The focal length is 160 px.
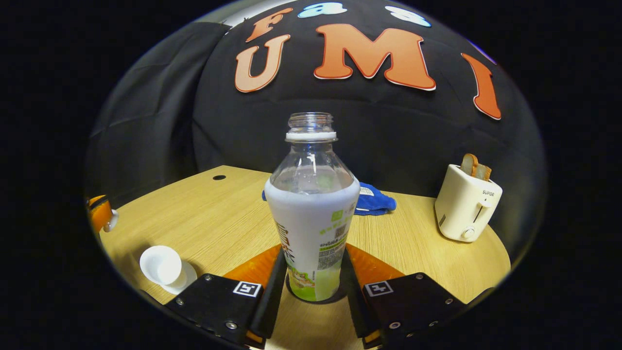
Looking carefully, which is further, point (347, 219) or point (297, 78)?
point (297, 78)

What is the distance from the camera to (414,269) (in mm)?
132

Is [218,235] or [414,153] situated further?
[414,153]

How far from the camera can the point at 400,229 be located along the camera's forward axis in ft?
0.716

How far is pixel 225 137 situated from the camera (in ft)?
1.614

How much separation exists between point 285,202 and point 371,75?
1.144ft

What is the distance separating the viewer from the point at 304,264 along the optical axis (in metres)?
0.094

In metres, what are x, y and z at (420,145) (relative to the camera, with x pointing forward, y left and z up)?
(0.276, -0.241, 0.084)

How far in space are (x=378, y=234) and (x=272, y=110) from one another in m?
0.414

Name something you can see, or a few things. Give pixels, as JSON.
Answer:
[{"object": "water bottle", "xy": [313, 213]}]

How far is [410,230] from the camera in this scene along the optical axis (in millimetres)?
212

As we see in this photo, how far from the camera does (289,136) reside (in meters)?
0.077

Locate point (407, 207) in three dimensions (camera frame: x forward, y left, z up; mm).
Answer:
(281, -206, -70)

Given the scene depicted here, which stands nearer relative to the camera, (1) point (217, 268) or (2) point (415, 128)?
(1) point (217, 268)

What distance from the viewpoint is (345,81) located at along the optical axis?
278 millimetres

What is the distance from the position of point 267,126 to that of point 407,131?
1.186ft

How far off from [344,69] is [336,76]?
0.093ft

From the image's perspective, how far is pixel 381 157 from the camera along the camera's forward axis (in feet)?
1.065
